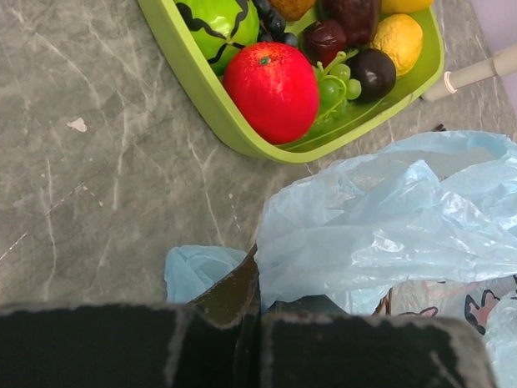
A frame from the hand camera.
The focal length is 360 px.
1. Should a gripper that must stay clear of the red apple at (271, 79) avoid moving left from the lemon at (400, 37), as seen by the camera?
yes
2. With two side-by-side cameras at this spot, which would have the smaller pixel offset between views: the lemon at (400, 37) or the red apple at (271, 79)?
the lemon
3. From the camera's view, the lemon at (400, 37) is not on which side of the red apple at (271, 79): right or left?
left
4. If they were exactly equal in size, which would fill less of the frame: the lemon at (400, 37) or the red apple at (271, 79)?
the lemon
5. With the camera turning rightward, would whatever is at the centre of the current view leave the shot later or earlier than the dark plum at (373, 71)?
earlier
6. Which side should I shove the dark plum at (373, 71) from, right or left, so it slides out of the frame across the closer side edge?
left
